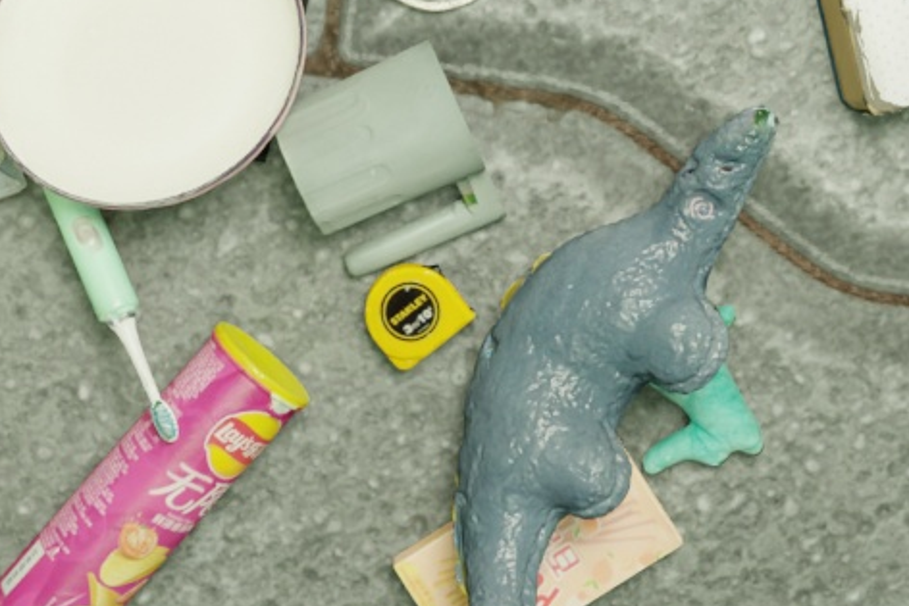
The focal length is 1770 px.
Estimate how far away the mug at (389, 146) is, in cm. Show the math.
Edge pixels: (345, 78), (425, 251)
Real span ~ 11.2 cm
Span in pixels = sqrt((425 - 345)**2 + (251 - 78)**2) = 191 px
Depth = focal length * real span / span in pixels = 1770 * 11.2 / 191 = 103.8 cm
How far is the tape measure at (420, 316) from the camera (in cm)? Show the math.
Edge pixels: (374, 343), (452, 283)
Real span ~ 5.9 cm
Span in pixels = sqrt((452 - 374)**2 + (343 - 283)**2) = 98 px
Depth = focal length * real span / span in pixels = 1770 * 5.9 / 98 = 106.6 cm
